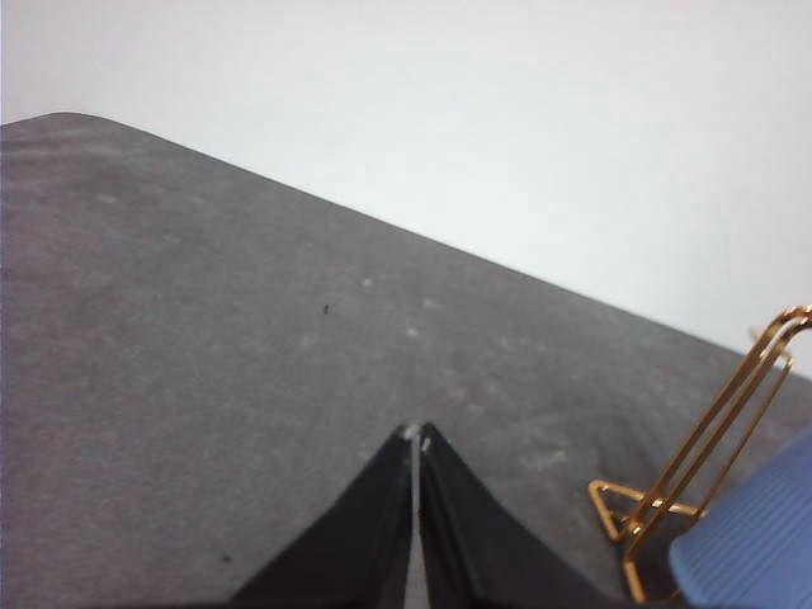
Horizontally, the cup at pixel (756,544) is offset from the gripper to the right.
Only counting the approach direction, the cup at pixel (756,544) is forward of the fingertip plane by 102 mm.
In the tool frame, the up-or-down offset from the tool line to the cup at pixel (756,544) is 123 mm down.
